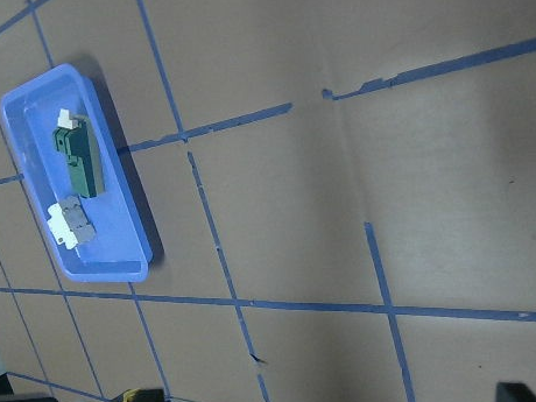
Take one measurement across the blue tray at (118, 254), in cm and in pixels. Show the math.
Real size ~ 33.4 cm
Edges: (38, 77), (110, 281)
Size in pixels = sqrt((110 - 38)**2 + (281 - 77)**2) = 216 px
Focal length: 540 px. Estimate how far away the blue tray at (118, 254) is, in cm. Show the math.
Distance = focal length * real size / size in pixels = 540 * 33.4 / 216 = 83.5 cm
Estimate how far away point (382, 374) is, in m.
0.624
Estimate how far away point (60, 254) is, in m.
0.947
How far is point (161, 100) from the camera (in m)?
0.696
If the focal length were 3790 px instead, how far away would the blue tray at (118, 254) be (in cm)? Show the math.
Distance = focal length * real size / size in pixels = 3790 * 33.4 / 216 = 586.0 cm
